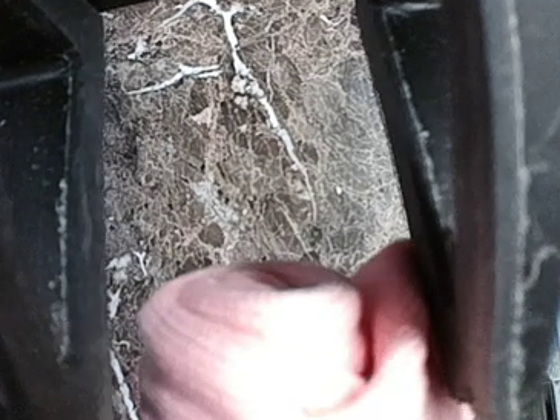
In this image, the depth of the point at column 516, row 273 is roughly 0.042 meters.
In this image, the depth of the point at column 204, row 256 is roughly 0.343 meters.
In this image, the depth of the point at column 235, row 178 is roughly 0.354 meters.
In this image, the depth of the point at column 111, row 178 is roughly 0.358 meters.
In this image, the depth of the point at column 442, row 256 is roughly 0.062 meters.
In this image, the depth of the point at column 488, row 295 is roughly 0.044 meters.
